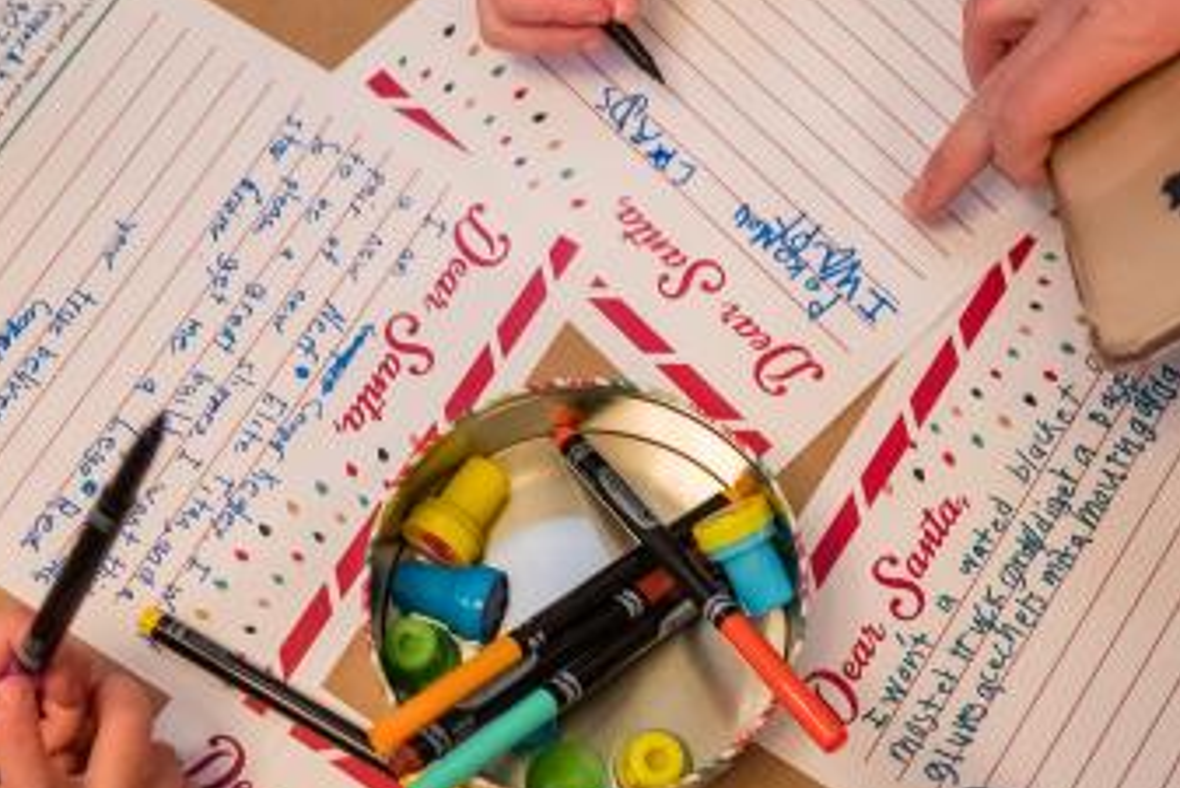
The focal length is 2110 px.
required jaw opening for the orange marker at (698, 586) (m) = 0.009
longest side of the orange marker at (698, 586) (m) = 0.134
